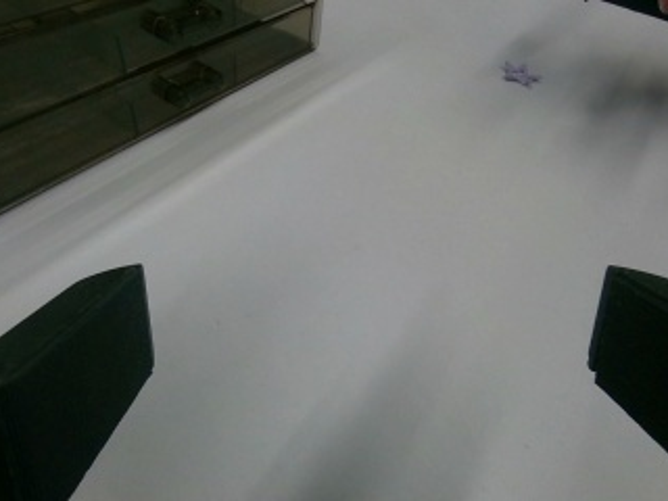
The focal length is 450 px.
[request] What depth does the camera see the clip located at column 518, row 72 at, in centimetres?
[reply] 34.6
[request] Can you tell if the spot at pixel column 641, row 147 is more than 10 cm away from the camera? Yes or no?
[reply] Yes.
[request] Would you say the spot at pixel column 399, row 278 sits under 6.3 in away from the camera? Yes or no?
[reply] No.
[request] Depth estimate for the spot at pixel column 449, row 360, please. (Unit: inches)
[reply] 7.2
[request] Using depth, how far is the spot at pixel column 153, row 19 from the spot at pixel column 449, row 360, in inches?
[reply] 7.8
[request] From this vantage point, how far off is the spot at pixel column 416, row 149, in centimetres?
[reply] 26.7
